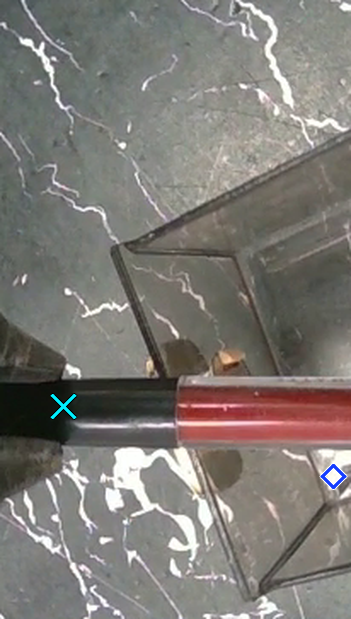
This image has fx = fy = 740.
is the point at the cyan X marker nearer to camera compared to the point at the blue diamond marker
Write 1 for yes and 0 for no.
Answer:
1
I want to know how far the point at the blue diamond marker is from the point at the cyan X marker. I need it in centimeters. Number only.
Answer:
10.5
